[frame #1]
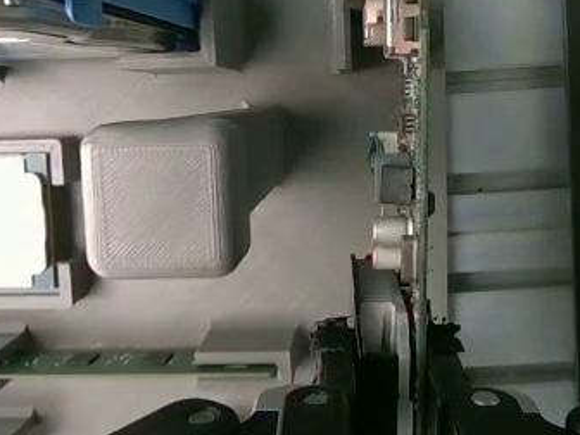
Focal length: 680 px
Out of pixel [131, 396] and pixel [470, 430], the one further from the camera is pixel [131, 396].
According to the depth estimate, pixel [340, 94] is 25.8 cm from the camera.
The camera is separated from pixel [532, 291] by 26.7 cm.
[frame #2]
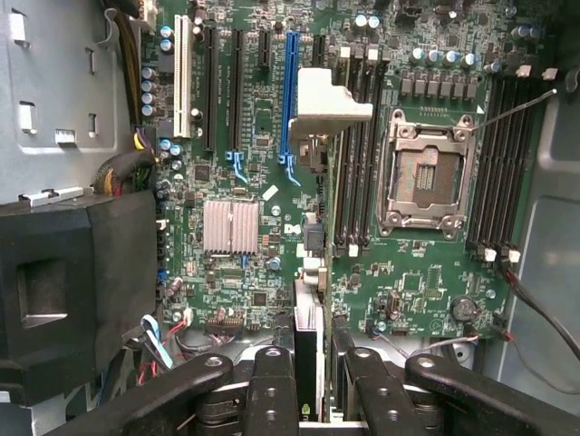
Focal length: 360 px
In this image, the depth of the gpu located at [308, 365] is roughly 12.2 cm.
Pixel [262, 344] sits 33.4 cm from the camera.
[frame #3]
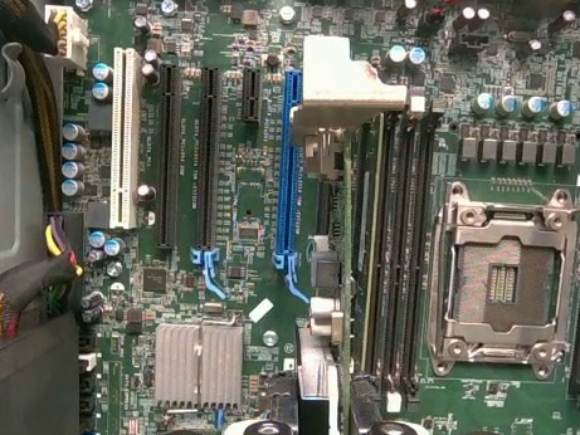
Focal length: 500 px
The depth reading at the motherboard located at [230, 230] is 25.6 cm.
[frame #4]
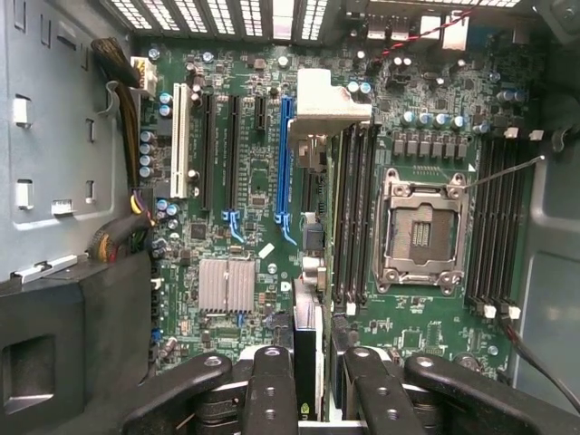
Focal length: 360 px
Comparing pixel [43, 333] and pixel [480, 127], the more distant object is pixel [480, 127].
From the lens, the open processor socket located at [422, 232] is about 29.3 cm away.
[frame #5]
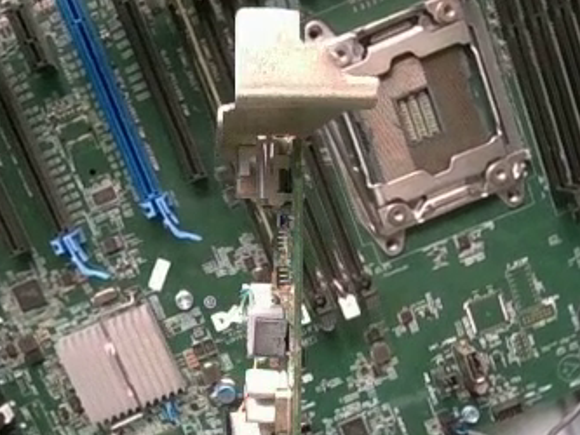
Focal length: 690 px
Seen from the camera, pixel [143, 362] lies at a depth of 28.5 cm.
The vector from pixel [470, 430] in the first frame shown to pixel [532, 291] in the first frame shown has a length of 18.5 cm.
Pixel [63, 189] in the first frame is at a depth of 27.2 cm.
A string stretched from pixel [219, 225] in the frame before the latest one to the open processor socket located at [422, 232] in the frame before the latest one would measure 16.5 cm.
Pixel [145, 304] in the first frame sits 28.2 cm from the camera.
